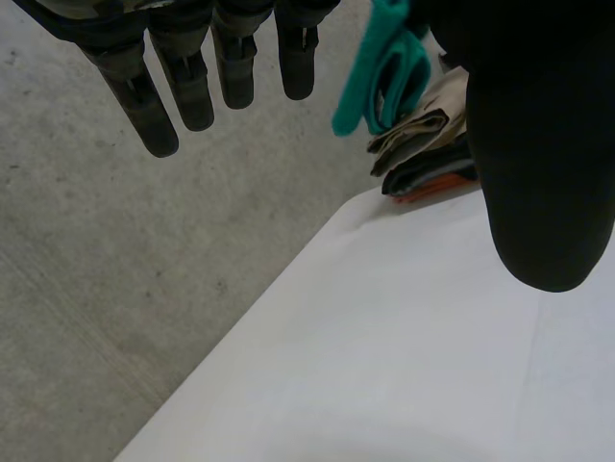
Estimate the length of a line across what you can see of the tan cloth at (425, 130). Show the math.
True span ≈ 6.9 cm
Edge pixels: (410, 112), (438, 147)
Apparent span = √((438 - 410)² + (147 - 112)²) = 45 px
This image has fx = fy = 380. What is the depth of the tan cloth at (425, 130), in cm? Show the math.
Distance from the camera = focal length × true span / apparent span = 380 × 6.9 / 45 = 58.3 cm
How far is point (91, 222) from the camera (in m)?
0.606
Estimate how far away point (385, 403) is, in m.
0.328
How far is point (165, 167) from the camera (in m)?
0.708
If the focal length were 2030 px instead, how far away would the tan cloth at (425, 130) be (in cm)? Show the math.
Distance from the camera = focal length × true span / apparent span = 2030 × 6.9 / 45 = 311.3 cm
